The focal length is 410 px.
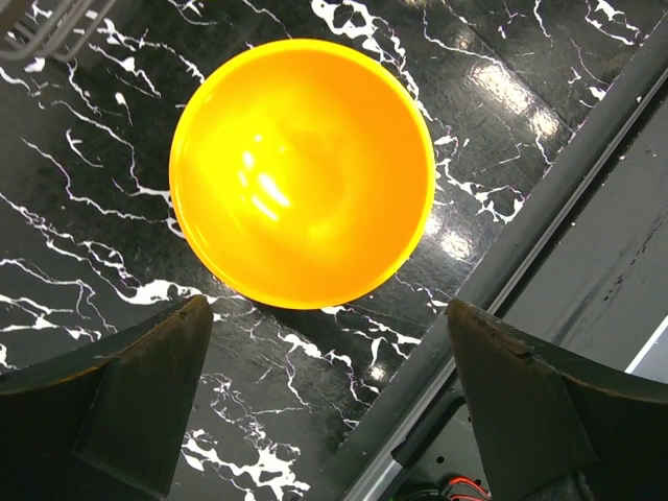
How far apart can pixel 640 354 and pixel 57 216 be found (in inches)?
17.41

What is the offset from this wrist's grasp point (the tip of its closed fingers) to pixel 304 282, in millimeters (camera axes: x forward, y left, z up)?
(39, 13, 6)

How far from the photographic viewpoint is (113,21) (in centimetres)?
23.8

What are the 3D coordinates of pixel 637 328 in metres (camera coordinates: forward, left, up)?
(0.326, -0.244, -0.060)

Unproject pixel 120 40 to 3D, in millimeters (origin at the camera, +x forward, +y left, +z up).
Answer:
(240, 128, 128)

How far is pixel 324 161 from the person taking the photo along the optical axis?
0.208 metres

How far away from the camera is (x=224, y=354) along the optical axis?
0.279m

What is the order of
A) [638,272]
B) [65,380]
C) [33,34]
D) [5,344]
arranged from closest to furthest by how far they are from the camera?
[65,380], [33,34], [5,344], [638,272]

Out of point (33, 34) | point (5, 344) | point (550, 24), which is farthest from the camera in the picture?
point (550, 24)

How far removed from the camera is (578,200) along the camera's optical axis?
0.309 m

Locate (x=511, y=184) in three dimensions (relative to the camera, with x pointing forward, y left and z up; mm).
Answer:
(294, -128, 51)

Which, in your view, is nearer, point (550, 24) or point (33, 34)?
point (33, 34)

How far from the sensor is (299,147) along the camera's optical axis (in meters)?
0.206

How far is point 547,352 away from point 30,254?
0.939 feet

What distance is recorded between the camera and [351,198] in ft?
0.675

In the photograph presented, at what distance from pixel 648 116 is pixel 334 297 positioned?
294mm

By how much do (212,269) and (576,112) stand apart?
28.1 centimetres

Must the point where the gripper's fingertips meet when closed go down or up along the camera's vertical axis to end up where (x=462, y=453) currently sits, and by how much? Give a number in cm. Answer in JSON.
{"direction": "down", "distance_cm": 2.9}

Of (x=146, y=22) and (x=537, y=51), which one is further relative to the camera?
(x=537, y=51)

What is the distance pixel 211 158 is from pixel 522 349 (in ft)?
0.486

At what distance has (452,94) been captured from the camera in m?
0.277

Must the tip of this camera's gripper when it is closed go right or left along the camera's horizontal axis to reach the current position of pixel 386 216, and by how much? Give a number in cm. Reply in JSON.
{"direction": "right", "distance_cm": 2.6}

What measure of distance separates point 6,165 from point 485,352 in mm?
283

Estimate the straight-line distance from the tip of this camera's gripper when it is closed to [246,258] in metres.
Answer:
0.057

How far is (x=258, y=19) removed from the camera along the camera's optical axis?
0.250 metres

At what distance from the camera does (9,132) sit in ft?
0.780

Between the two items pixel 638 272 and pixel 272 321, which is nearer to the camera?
pixel 272 321
